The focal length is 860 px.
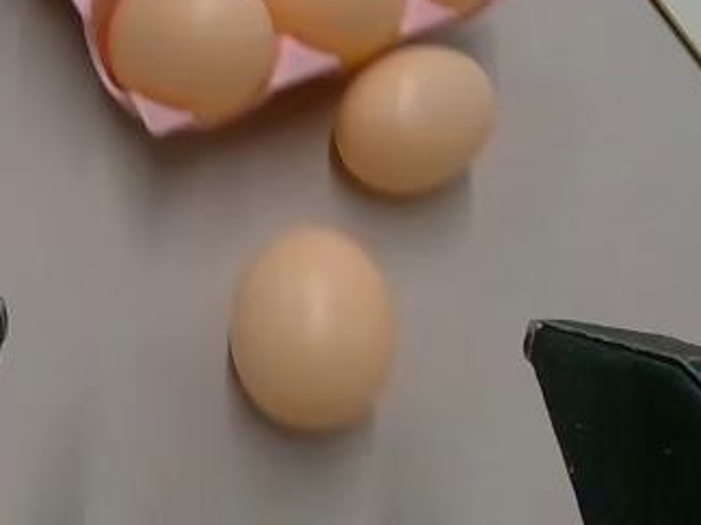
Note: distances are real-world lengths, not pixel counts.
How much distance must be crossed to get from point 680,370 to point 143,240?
156mm

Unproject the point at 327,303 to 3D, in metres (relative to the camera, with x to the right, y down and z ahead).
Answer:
(-0.005, 0.009, 0.188)

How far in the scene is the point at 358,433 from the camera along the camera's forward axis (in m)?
0.209

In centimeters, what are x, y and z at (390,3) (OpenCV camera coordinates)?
(1.0, -6.8, 23.1)

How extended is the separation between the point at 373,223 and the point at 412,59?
0.147ft

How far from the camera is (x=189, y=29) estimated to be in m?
0.201

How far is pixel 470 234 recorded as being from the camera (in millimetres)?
247

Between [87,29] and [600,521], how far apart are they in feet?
0.552

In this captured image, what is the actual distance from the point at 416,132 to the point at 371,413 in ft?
0.240

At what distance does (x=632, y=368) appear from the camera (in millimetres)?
86

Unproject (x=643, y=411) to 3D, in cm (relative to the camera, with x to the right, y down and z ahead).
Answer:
(2.7, 1.4, 8.4)

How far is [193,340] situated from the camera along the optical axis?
0.671 ft

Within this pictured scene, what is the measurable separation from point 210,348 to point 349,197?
6.2 centimetres

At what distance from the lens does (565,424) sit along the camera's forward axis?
0.101 m

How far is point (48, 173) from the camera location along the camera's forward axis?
21.2 centimetres

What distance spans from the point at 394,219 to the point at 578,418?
0.148 meters

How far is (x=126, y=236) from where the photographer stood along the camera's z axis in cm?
21.1

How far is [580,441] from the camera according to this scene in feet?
0.318
